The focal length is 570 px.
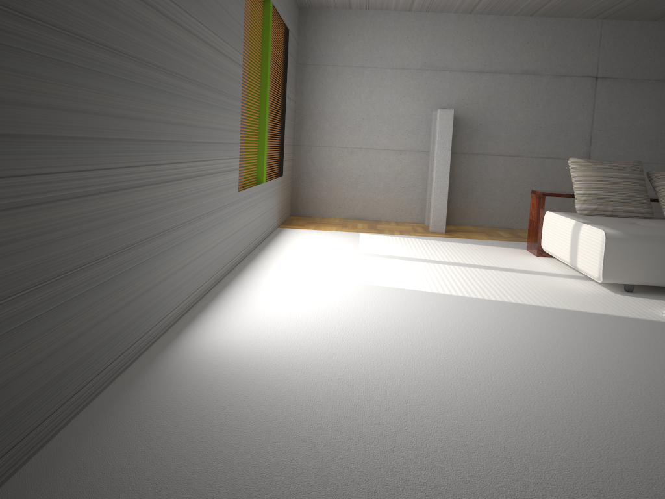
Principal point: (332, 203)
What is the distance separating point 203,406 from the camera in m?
2.39

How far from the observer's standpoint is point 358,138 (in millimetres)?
8739

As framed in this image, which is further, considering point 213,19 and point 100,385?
point 213,19

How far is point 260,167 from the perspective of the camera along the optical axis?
6.24 meters

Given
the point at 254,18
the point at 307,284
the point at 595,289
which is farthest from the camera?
the point at 254,18

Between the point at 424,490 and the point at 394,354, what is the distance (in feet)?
4.06

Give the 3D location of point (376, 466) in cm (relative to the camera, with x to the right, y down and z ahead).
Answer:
(16, 92, 201)

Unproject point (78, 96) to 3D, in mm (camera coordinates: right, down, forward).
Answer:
(-942, -396, 2126)

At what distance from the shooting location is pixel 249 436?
2.17 meters

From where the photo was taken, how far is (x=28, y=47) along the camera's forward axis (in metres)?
1.80

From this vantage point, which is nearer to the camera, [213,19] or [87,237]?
[87,237]

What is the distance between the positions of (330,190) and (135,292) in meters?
6.16

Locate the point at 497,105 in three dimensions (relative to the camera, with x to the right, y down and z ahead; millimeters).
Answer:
(2461, -1464, 8582)

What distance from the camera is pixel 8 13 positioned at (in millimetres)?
1689

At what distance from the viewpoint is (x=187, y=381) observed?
2.64m

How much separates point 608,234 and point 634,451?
9.46ft

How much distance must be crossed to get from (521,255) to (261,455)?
4.95m

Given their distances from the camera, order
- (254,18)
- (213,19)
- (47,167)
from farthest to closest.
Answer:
(254,18), (213,19), (47,167)

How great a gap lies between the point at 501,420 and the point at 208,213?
7.96 ft

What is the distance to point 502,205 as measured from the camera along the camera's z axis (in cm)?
873

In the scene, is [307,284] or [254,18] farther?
[254,18]

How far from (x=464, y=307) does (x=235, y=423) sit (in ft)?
7.58

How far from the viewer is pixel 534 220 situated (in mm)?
6518
